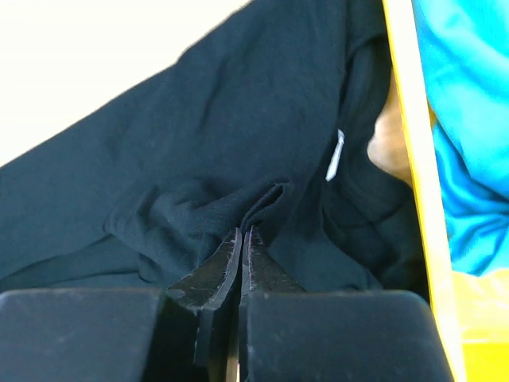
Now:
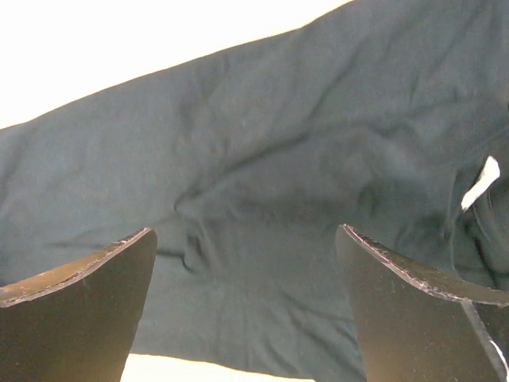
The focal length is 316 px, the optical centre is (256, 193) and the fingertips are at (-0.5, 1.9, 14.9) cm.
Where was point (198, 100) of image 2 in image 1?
[119, 133]
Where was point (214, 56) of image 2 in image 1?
[123, 95]
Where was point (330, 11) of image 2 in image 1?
[195, 42]
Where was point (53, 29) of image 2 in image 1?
out of view
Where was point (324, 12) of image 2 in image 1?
[191, 44]
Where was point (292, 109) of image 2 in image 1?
[186, 123]
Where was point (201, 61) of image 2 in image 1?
[115, 102]
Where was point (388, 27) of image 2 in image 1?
[239, 43]
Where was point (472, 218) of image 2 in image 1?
[339, 182]
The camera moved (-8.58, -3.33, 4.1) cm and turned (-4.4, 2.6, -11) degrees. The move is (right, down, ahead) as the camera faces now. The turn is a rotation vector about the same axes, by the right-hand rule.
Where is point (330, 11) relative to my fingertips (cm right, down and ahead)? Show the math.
In image 1: (195, 42)
Lens distortion: small
With the camera's turn undone = (195, 42) rotated by (4.4, -2.6, 11) degrees = (211, -1)
Parallax in x = 211 - 330 = -119 px
Pixels from centre = 211 - 256 = -45 px
Depth = (focal length · move right - pixels from centre · move ahead) / parallax = (316 · (-8.58) - (-45) · 4.1) / (-119) = (-2711.28 - (-184.5)) / (-119) = -2526.78 / (-119) = 21.2 cm
Right of the camera ≈ 5.1 cm
Down from the camera ≈ -12.3 cm
Offset = (right, down, depth) - fingertips = (5.1, -12.3, 21.2) - (-0.5, 1.9, 14.9) = (5.6, -14.2, 6.3) cm
Is that point where the fingertips would close? no
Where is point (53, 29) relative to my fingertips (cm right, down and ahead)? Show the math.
In image 1: out of view, so can't triangulate
Estimated depth ≈ 26.9 cm
Right of the camera ≈ -17.5 cm
Down from the camera ≈ -14.1 cm
Offset = (right, down, depth) - fingertips = (-17.5, -14.1, 26.9) - (-0.5, 1.9, 14.9) = (-17.0, -16.0, 12.0) cm
Is that point where the fingertips would close? no
